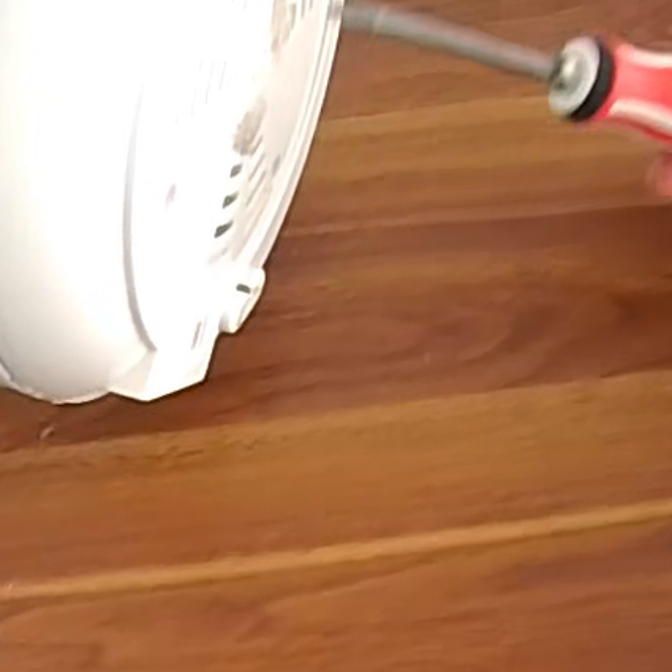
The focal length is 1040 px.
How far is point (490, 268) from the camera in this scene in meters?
0.387

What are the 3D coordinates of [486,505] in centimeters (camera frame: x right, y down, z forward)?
(5.1, 5.7, 35.6)

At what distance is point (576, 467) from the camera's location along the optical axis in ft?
1.186

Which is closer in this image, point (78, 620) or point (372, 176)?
point (78, 620)

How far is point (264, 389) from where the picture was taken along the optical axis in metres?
0.376

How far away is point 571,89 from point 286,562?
0.587 ft

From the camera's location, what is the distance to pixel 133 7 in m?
0.207

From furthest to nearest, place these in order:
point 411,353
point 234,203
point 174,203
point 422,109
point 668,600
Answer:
point 422,109, point 411,353, point 668,600, point 234,203, point 174,203

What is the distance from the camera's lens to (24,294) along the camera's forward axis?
23.3 cm

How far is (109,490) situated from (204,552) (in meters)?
0.040

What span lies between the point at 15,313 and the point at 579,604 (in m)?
0.206

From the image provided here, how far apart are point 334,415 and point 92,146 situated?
176 mm

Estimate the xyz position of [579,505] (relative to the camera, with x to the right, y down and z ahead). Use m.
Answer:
(0.082, 0.057, 0.356)

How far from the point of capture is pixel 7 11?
0.650ft

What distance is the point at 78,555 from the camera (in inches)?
14.09

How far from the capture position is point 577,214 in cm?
38.8

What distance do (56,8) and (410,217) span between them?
8.39 inches

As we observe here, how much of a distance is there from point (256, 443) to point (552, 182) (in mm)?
148

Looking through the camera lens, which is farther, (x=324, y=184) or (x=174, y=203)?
(x=324, y=184)

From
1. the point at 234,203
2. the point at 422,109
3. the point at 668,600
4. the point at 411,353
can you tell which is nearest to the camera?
the point at 234,203

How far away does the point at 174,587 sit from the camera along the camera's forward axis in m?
0.353

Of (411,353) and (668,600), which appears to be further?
(411,353)

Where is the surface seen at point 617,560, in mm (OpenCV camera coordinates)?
(93, 74, 349)
